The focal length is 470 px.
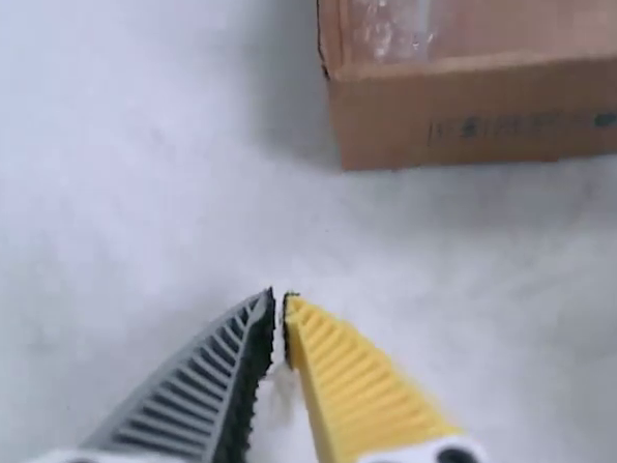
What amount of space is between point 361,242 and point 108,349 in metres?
0.104

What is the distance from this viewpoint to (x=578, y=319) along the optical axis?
0.493ft

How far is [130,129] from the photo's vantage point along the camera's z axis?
0.737 feet

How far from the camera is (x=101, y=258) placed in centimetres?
19.6

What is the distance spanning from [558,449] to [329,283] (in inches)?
3.40

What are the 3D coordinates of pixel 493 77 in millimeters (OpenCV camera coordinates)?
(52, -43, 131)

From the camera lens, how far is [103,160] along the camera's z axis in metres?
0.220

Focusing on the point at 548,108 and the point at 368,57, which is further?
the point at 368,57

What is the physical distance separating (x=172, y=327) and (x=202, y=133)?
90mm

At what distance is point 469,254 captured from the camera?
16.6cm

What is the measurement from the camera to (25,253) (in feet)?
0.675

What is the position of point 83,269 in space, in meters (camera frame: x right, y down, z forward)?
(-0.094, 0.016, 0.196)

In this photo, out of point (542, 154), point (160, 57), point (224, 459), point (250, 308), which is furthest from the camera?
point (160, 57)

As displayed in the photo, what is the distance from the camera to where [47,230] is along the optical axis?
209 mm

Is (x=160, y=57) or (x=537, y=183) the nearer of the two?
(x=537, y=183)

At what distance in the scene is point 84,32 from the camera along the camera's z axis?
26.3cm

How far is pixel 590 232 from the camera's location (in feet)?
0.529

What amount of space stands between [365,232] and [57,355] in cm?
12.8

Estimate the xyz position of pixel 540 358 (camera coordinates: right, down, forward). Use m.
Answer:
(0.073, 0.040, 0.147)

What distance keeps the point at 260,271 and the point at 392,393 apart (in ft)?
0.312

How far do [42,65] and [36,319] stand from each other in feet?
0.485

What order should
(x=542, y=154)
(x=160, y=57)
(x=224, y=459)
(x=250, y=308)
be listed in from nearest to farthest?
(x=224, y=459)
(x=250, y=308)
(x=542, y=154)
(x=160, y=57)

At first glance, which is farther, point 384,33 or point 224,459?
point 384,33
